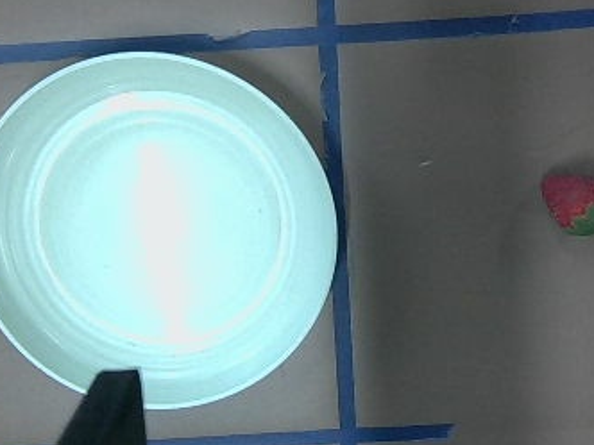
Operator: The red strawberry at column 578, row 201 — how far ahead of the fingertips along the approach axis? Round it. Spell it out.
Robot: twenty-nine centimetres
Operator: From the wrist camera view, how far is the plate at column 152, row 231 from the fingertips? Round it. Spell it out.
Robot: thirty-three centimetres
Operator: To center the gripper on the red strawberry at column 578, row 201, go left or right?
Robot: right
